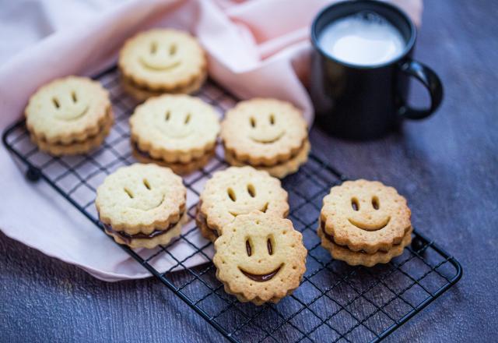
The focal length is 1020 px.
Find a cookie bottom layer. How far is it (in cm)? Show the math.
Location: (363, 256)
Edges: (321, 245), (402, 252)
Apparent span = sqrt((402 - 321)**2 + (252 - 245)**2) = 81 px
True span ~ 5.5 cm
Distance = focal length * true span / apparent span = 1020 * 5.5 / 81 = 69.3 cm
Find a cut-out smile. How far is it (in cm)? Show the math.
Location: (369, 227)
Edges: (351, 224), (388, 223)
Apparent span = sqrt((388 - 351)**2 + (224 - 223)**2) = 37 px
True span ~ 2.5 cm
Distance = focal length * true span / apparent span = 1020 * 2.5 / 37 = 68.9 cm
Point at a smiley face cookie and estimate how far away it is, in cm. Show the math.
Location: (260, 258)
Edges: (215, 251), (305, 264)
Apparent span = sqrt((305 - 215)**2 + (264 - 251)**2) = 91 px
True span ~ 6.0 cm
Distance = focal length * true span / apparent span = 1020 * 6.0 / 91 = 67.3 cm
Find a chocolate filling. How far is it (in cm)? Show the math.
Location: (334, 242)
Edges: (320, 228), (398, 245)
Apparent span = sqrt((398 - 320)**2 + (245 - 228)**2) = 80 px
True span ~ 5.5 cm
Distance = focal length * true span / apparent span = 1020 * 5.5 / 80 = 70.1 cm
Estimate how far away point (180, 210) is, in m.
0.710
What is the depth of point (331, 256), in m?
0.718
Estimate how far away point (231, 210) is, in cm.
69.9
